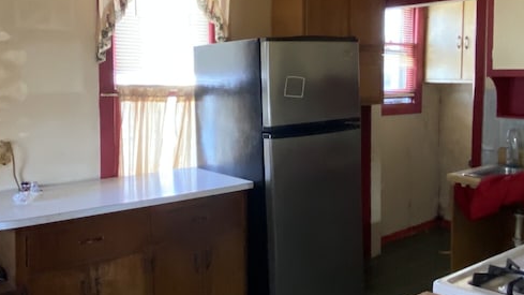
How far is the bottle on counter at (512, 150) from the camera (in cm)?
322.3
